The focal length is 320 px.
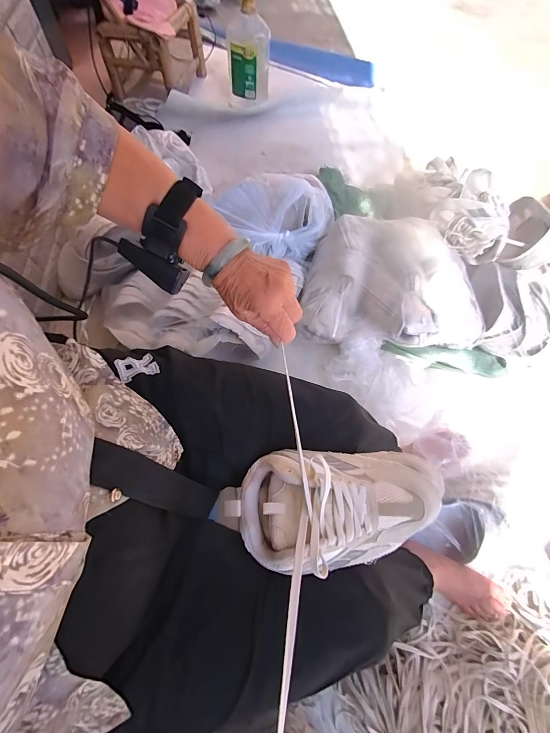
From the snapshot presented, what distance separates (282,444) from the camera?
39.6cm

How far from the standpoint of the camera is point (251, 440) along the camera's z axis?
1.264ft

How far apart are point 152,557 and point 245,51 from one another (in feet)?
5.511

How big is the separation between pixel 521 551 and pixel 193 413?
83.8cm

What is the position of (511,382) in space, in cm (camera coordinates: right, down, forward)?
(67.3, 4.6, 92.0)

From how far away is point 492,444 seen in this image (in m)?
0.900

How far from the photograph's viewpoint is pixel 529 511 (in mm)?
790

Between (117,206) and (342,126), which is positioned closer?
(117,206)

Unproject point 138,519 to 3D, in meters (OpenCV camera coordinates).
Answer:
(-0.106, 0.119, 0.251)

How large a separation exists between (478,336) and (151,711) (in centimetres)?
97.1

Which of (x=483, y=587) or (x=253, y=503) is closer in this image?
(x=253, y=503)

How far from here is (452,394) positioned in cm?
91.9

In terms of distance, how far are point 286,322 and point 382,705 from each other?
25.61 inches

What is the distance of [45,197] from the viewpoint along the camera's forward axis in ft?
0.823

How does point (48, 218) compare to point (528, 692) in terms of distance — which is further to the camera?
point (528, 692)

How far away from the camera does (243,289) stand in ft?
1.058

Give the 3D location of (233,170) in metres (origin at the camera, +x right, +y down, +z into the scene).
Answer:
(-0.170, -0.796, 1.312)

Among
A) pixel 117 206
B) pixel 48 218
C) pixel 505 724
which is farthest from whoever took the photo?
pixel 505 724

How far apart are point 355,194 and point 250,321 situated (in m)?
1.013

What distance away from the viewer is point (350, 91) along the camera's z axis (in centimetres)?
151.5

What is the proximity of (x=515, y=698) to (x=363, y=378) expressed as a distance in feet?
2.058

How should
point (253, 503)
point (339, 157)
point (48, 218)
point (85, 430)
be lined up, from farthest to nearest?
point (339, 157)
point (253, 503)
point (48, 218)
point (85, 430)

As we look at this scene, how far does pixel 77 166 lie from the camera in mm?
255
